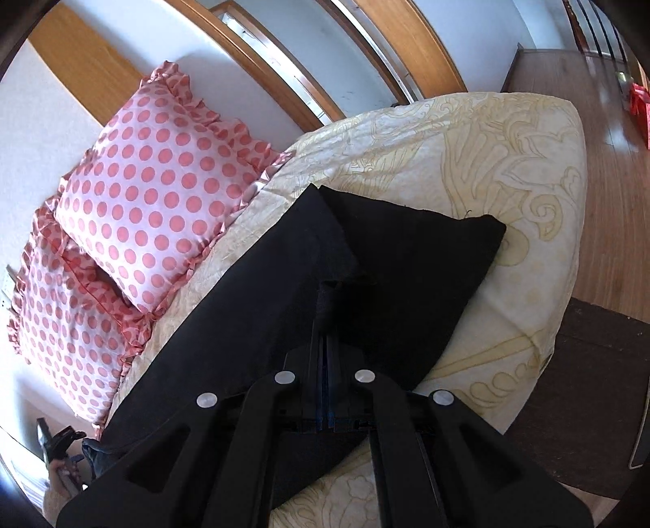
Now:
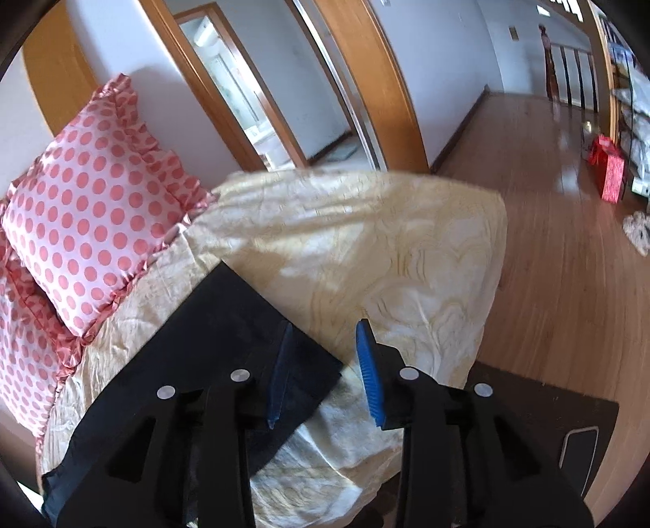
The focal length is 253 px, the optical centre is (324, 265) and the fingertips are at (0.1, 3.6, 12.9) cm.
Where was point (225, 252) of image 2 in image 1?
[323, 180]
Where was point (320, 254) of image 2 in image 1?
[434, 154]
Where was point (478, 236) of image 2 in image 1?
[568, 126]
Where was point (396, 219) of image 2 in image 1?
[495, 121]
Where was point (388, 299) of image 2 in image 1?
[518, 171]
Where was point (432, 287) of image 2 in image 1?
[551, 159]
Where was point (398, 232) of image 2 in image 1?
[502, 128]
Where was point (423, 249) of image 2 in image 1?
[529, 136]
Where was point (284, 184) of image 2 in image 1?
[369, 122]
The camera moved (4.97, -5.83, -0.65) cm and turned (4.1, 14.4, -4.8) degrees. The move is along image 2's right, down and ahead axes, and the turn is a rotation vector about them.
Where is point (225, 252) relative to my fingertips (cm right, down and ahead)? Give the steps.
In image 1: (323, 180)
Lens distortion: small
With the camera's turn undone = (323, 180) rotated by (-4.1, -14.4, 4.8) degrees = (265, 195)
Shift in y = 195 − 252 = -57 px
Pixels from centre = 195 − 265 = -70 px
Depth = (focal length × move down − pixels from centre × move ahead) ÷ shift = (253 × (-5.83) − (-70) × (-0.65)) ÷ (-57) = (-1474.99 − 45.5) ÷ (-57) = -1520.49 ÷ (-57) = 26.7 cm
Right of the camera ≈ -11.1 cm
Down from the camera ≈ -1.5 cm
From the fingertips = (right, down, depth) − fingertips = (-11.1, -1.5, 26.7) − (0.1, 3.6, 12.9) = (-11.2, -5.1, 13.8) cm
Is that point where the fingertips would close? no
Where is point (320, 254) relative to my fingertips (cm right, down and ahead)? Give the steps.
In image 1: (434, 154)
Lens distortion: too large to triangulate
Estimated depth ≈ 19.6 cm
Right of the camera = (x − centre x) × depth ÷ focal length = (320 − 324) × 19.6 ÷ 253 = -0.3 cm
Down from the camera = (y − centre y) × depth ÷ focal length = (254 − 265) × 19.6 ÷ 253 = -0.9 cm
From the fingertips = (right, down, depth) − fingertips = (-0.3, -0.9, 19.6) − (0.1, 3.6, 12.9) = (-0.4, -4.5, 6.7) cm
Is that point where the fingertips would close? no
